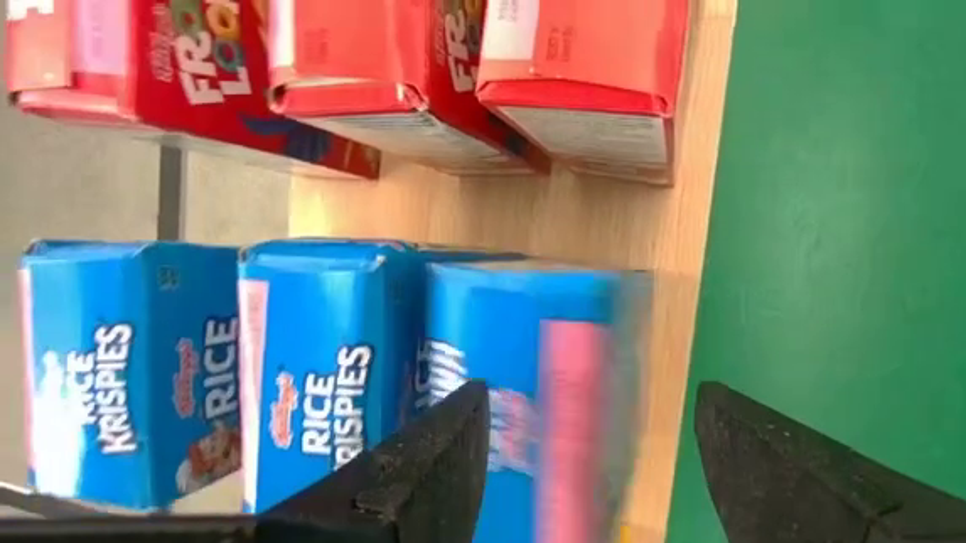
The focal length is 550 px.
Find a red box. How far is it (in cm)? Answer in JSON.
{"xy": [582, 59], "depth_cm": 10.9}
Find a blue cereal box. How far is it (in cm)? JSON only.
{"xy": [533, 321], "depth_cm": 11.6}
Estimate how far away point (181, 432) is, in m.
0.155
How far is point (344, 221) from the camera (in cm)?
25.9
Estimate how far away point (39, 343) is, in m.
0.140
